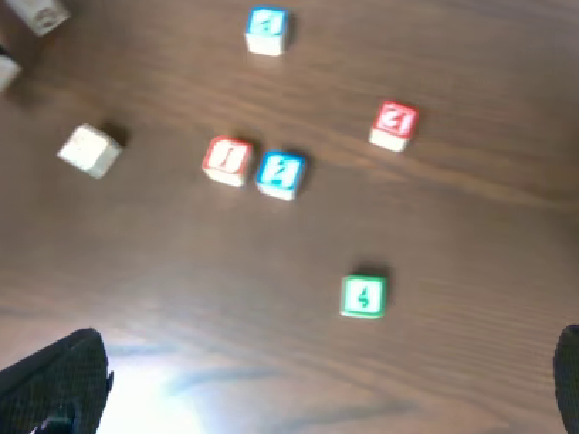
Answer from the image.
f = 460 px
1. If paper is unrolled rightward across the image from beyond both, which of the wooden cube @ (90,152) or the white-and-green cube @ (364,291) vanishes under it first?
the wooden cube
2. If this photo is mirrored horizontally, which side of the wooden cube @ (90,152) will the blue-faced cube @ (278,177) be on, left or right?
left
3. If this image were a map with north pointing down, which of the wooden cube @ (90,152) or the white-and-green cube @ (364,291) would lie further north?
the white-and-green cube
